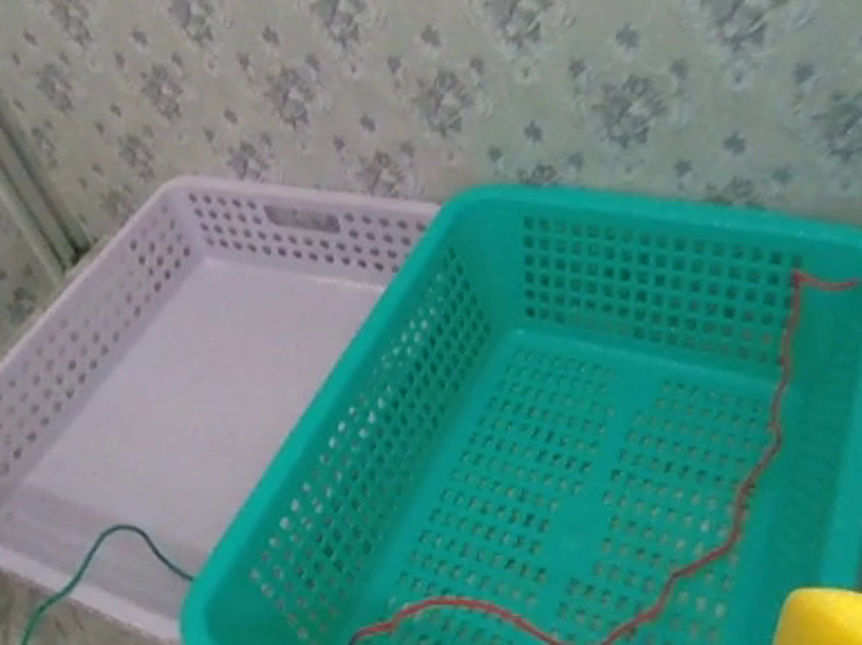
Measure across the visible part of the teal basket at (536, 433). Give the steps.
Physical size ≈ 26.3 cm
Edges: (276, 458), (856, 567)
Apparent size = √((856 - 276)² + (567 - 458)²) = 590 px
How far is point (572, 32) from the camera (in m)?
0.481
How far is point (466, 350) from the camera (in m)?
0.582
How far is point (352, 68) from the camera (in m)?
0.568
